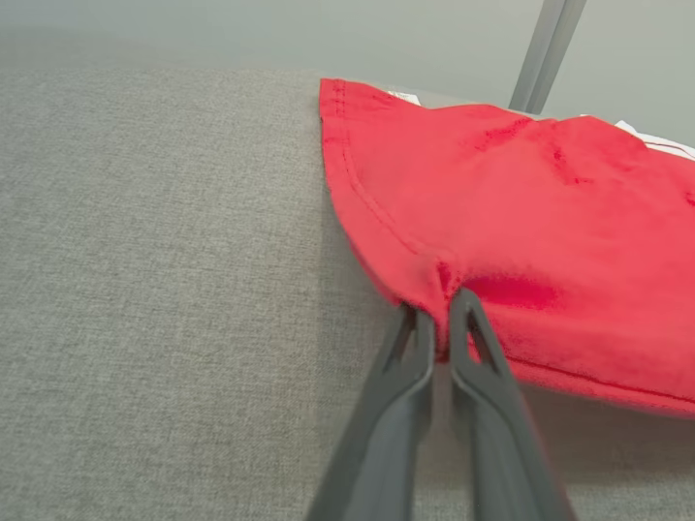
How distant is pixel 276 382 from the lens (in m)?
0.179

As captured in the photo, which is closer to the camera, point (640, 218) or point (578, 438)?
point (578, 438)

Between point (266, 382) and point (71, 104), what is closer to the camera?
point (266, 382)

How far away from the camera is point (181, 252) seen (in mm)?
219

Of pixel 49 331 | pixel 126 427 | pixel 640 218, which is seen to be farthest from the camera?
pixel 640 218

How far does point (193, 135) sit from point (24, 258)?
0.117 m

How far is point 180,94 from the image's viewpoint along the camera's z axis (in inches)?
13.05

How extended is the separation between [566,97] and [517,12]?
0.166 metres

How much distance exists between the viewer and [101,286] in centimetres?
20.2

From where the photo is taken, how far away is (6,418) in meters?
0.163

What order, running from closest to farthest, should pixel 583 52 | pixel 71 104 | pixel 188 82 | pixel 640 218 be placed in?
pixel 640 218
pixel 71 104
pixel 188 82
pixel 583 52

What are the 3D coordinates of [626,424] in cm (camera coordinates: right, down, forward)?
(11.5, 6.8, 17.7)

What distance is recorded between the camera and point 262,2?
0.662 metres

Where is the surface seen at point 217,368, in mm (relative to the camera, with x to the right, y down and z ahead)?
(-47, 40, 181)

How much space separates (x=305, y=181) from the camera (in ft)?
0.877

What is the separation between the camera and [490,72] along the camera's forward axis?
0.697m

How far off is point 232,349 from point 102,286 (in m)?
0.059

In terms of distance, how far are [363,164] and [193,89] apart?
0.148 meters

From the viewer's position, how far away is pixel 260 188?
25.8 centimetres

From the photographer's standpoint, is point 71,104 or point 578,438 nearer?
point 578,438

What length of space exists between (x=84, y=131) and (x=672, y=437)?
33.0 centimetres

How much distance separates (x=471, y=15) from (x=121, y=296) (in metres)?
0.631

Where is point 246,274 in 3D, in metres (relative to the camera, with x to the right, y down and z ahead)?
(-0.042, 0.006, 0.213)
